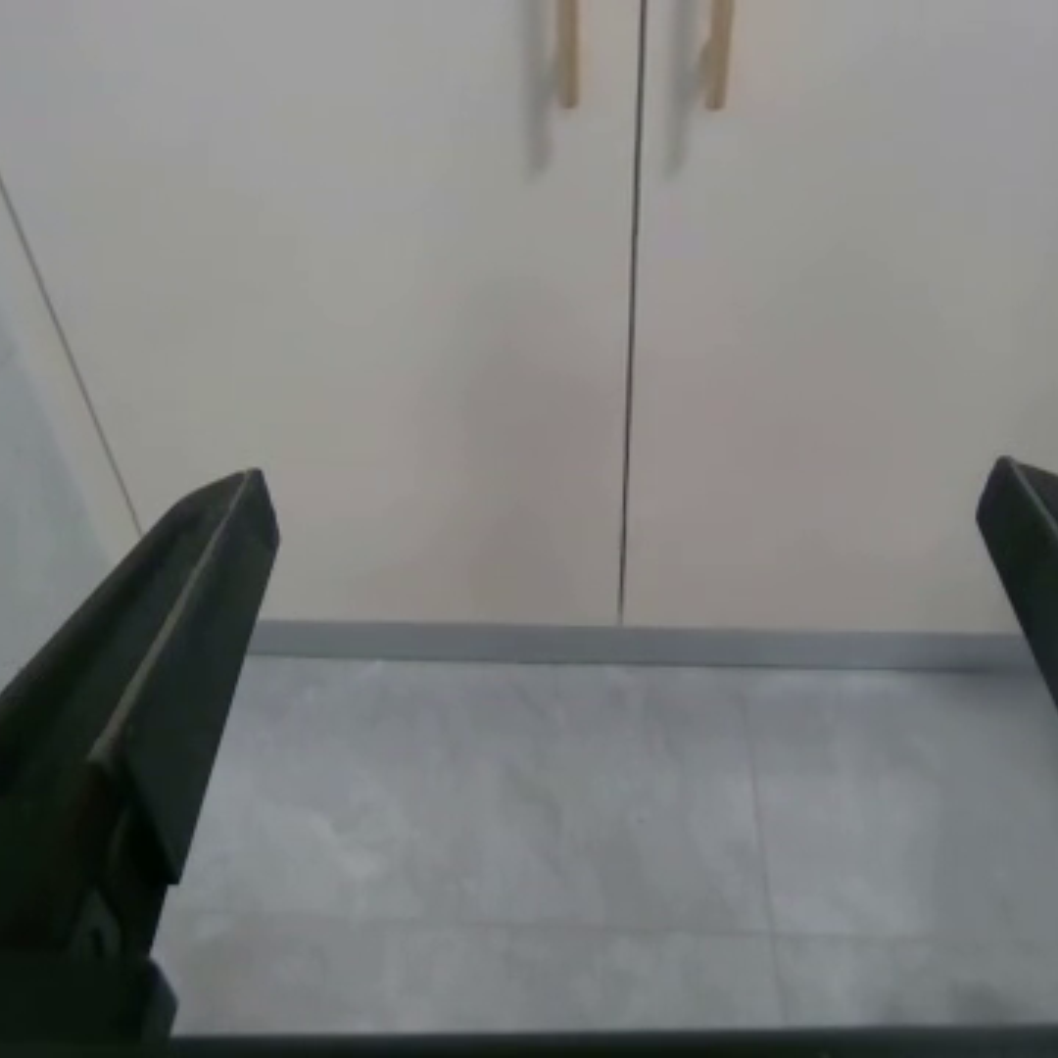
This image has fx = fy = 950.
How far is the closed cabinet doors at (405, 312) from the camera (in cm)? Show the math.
Actual span ≈ 39.2 cm
Edges: (57, 312), (627, 312)
Apparent span = 627 - 57 = 570 px
Distance from the camera = focal length * actual span / apparent span = 950 * 39.2 / 570 = 65.3 cm
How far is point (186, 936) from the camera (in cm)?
77.9
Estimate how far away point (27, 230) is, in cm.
60.9
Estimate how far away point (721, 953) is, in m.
0.764
